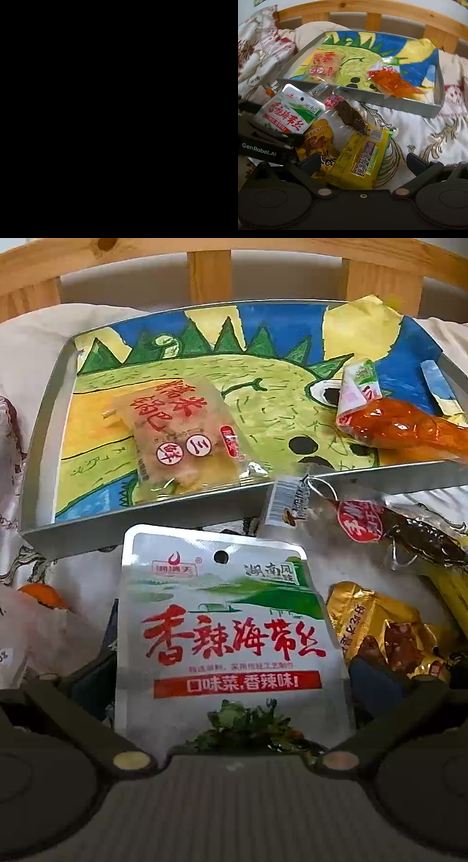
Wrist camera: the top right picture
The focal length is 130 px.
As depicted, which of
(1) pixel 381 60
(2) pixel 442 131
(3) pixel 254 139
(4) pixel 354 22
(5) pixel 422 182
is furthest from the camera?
(4) pixel 354 22

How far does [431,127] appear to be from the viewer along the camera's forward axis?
183mm

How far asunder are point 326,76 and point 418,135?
0.202 metres

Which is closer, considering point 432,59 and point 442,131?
point 442,131

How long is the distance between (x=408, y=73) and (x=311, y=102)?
0.208 metres

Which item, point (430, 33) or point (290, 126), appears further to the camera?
point (430, 33)

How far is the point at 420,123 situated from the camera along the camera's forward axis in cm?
19.1

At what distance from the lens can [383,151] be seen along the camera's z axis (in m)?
0.158

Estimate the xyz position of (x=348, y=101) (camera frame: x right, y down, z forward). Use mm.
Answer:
(-8, -24, 228)

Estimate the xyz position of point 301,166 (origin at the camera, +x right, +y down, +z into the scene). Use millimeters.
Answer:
(-41, 39, 91)

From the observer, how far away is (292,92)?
23.1cm

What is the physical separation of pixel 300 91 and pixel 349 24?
320mm

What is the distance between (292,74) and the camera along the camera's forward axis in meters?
0.315

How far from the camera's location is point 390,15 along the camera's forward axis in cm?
30.8

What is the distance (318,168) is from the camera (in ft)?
0.385

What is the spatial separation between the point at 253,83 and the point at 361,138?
0.926 ft

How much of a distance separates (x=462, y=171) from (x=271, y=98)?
0.316m

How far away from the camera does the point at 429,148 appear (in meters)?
0.164

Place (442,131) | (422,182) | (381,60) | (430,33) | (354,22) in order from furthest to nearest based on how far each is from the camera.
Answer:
(354,22), (430,33), (381,60), (442,131), (422,182)

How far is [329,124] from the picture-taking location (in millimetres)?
201

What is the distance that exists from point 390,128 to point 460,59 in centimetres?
30.5

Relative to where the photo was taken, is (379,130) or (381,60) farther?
(381,60)

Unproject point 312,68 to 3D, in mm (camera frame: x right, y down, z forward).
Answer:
(-88, -102, 266)
